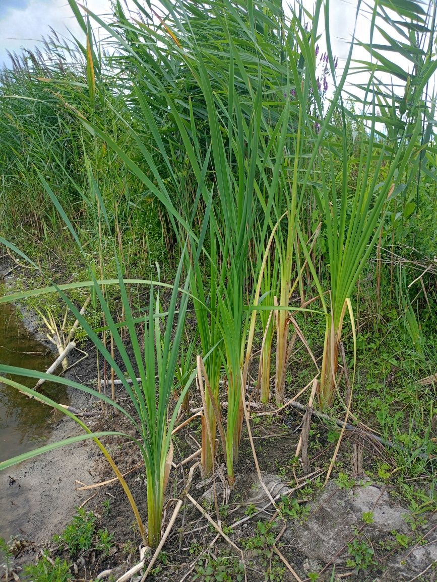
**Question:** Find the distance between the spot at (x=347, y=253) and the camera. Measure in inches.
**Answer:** 56.9 inches.

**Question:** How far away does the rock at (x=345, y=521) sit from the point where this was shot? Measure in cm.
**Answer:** 131.6 centimeters.

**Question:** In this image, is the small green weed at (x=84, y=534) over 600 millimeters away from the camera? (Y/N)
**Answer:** Y.

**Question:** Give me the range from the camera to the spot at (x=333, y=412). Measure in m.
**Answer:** 1.614 meters.

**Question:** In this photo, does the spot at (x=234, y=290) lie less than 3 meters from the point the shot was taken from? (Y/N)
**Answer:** Y.

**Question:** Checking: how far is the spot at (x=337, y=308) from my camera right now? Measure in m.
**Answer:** 1.507 meters.

